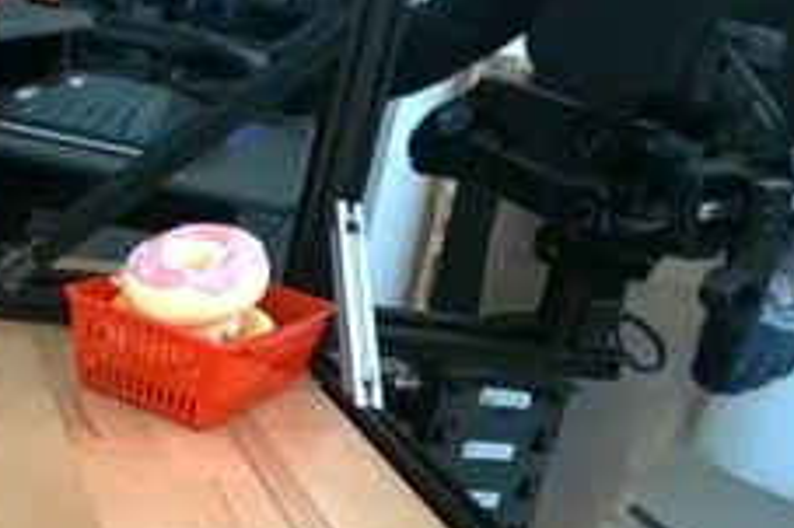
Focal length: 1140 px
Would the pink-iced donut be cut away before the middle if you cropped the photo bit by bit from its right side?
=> no
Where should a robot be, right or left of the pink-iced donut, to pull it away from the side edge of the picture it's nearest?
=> right
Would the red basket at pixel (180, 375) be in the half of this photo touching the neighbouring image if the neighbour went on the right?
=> no
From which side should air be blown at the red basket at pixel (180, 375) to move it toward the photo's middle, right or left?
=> left
